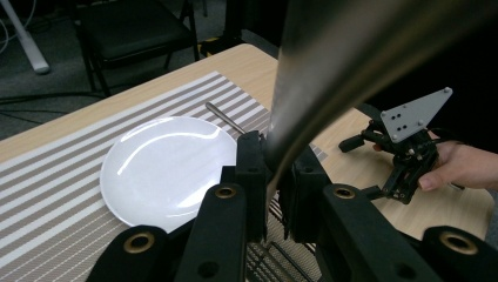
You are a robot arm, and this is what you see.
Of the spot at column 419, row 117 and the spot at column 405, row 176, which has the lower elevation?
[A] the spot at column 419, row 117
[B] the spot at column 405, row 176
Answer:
B
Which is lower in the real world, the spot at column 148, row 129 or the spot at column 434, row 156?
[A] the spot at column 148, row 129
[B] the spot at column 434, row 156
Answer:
A
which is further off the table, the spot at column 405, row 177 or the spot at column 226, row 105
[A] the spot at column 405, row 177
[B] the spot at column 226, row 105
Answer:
A
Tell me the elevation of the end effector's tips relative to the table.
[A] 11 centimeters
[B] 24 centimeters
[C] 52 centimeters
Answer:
B
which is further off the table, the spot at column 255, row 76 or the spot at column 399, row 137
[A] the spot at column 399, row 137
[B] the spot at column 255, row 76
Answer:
A
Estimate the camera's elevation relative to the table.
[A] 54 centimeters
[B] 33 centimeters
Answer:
B
